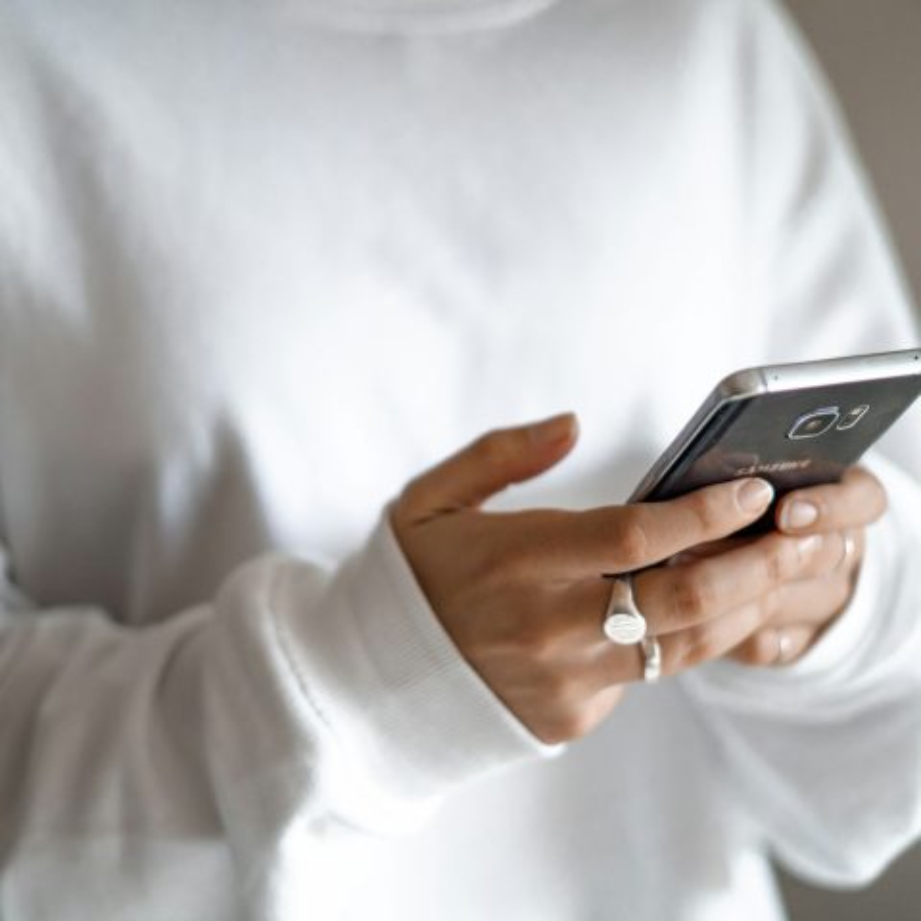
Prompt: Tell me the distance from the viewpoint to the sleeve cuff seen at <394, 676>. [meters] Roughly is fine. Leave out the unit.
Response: 0.48

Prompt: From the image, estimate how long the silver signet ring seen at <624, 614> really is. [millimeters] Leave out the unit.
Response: 22

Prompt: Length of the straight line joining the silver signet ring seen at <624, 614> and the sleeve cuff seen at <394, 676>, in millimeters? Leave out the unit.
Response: 84

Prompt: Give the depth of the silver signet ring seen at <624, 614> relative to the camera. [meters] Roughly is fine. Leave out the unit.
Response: 0.46

